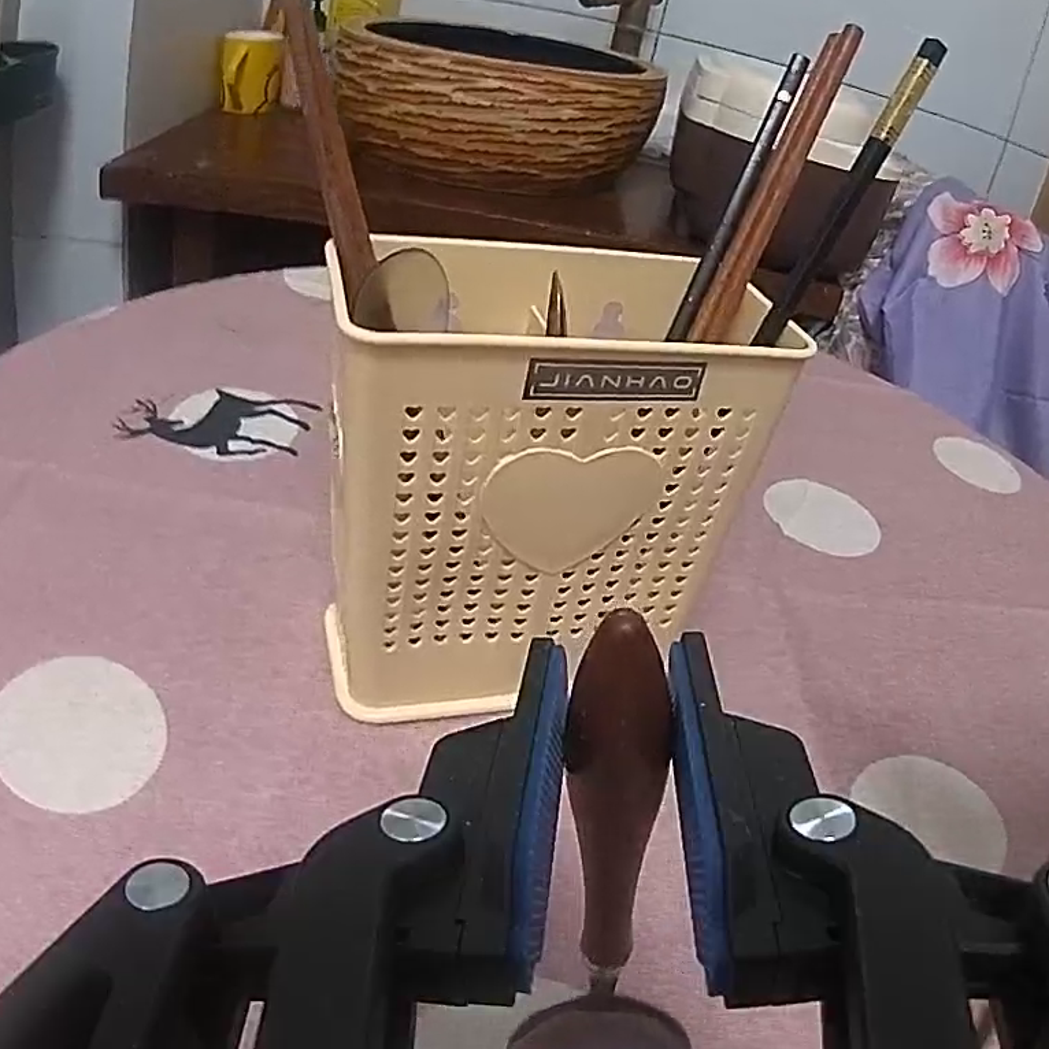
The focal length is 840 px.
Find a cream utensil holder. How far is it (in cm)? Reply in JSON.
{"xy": [521, 488], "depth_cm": 23.7}
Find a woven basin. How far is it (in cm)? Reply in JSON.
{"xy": [445, 99], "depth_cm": 74.7}
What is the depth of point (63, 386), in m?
0.390
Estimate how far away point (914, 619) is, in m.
0.396
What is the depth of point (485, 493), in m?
0.234
